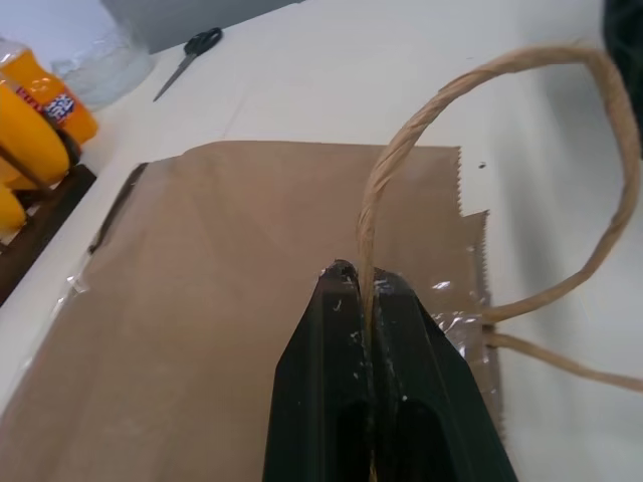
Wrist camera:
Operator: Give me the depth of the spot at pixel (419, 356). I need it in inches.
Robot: approximately 2.5 inches
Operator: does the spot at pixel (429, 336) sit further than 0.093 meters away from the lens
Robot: nope
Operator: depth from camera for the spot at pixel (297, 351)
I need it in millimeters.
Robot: approximately 67 millimeters
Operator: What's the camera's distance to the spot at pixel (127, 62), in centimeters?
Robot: approximately 63.2 centimeters
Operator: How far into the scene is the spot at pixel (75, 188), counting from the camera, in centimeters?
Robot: approximately 41.2 centimeters
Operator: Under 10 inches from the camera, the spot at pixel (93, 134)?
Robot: nope
